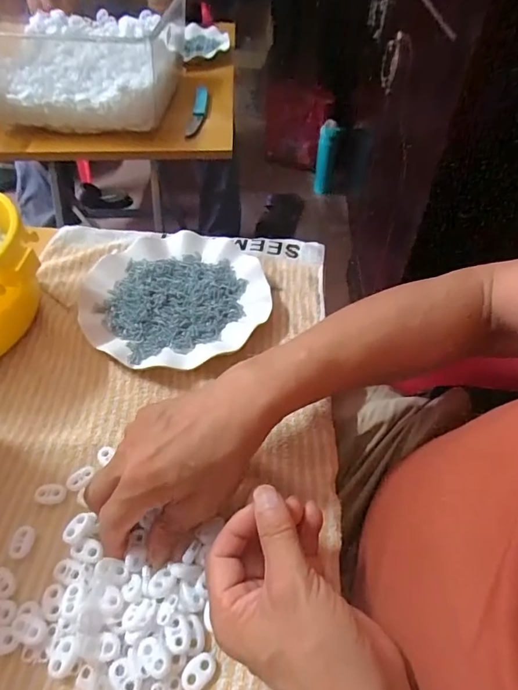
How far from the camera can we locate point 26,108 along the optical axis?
0.67 metres

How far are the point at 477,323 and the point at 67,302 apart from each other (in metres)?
0.39

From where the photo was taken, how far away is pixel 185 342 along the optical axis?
0.42m

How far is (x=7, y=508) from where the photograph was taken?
0.34 metres

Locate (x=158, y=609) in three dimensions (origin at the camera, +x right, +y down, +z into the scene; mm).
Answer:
(-64, 169, 291)

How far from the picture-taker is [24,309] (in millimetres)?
405

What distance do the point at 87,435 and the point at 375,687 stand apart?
0.27 meters

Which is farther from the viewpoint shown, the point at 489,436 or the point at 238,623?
the point at 489,436

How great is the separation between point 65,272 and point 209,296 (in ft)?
0.56

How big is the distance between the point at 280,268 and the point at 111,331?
0.20 m

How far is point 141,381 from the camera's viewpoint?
0.41m

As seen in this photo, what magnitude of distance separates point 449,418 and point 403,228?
0.74 m

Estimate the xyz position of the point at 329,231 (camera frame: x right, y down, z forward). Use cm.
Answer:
(22.0, -35.6, 142.8)

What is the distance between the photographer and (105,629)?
28.3cm

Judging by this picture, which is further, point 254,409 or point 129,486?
point 254,409

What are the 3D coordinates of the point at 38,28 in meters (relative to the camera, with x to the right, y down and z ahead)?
(-0.371, -0.531, 0.767)

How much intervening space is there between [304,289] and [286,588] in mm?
314

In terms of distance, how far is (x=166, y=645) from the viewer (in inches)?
11.01

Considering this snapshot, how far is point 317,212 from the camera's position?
4.570ft

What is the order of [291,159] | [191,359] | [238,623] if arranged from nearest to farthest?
[238,623] → [191,359] → [291,159]

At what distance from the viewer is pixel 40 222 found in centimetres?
114.5

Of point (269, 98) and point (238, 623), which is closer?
point (238, 623)

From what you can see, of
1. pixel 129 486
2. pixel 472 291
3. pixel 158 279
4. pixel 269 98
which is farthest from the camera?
pixel 269 98
